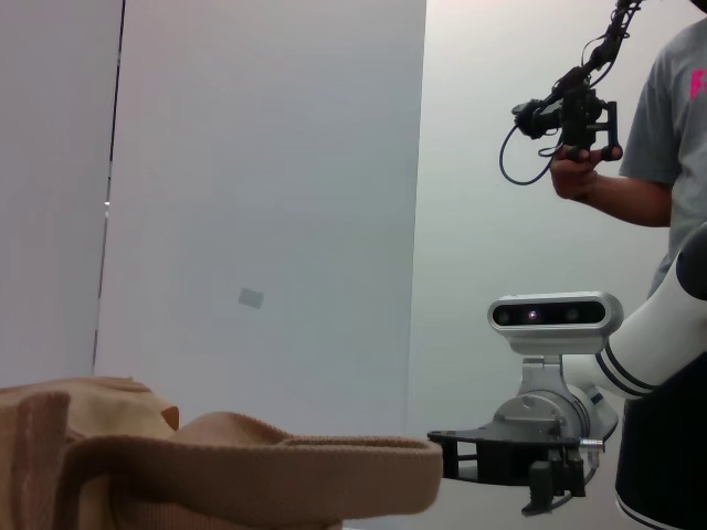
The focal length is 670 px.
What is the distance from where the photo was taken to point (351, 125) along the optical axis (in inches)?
34.39

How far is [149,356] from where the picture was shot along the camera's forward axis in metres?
0.900

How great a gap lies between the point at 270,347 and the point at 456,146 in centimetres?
126.3

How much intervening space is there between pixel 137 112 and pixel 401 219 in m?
0.387

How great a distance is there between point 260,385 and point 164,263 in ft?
0.685

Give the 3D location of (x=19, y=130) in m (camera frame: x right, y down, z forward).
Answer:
(-0.376, -0.159, 0.783)

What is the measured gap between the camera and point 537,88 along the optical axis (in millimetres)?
1953

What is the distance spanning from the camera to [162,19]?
916mm

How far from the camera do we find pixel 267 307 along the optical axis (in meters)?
0.880

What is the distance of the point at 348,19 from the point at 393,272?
1.097 ft

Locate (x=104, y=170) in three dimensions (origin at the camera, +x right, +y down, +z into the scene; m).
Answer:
(-0.325, -0.132, 0.912)

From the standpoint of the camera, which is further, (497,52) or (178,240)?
(497,52)

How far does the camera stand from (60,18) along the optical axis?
2.750 feet

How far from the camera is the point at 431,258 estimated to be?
6.428 feet

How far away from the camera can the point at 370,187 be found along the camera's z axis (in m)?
0.868

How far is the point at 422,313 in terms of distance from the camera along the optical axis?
194.8 cm

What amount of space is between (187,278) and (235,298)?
2.83 inches

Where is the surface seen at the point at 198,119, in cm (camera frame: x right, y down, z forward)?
(-19.8, -19.9, 90.3)

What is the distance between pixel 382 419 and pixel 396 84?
429 mm

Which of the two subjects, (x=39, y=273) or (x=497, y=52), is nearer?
(x=39, y=273)

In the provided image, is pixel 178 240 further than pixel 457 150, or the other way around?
pixel 457 150
